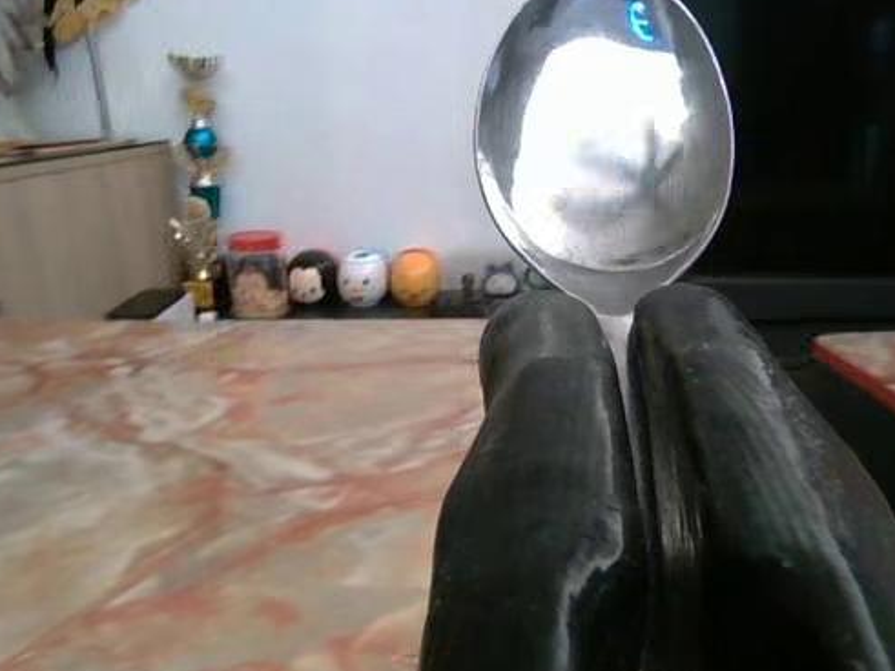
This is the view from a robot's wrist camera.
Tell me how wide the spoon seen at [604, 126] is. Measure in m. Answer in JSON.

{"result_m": 0.043}

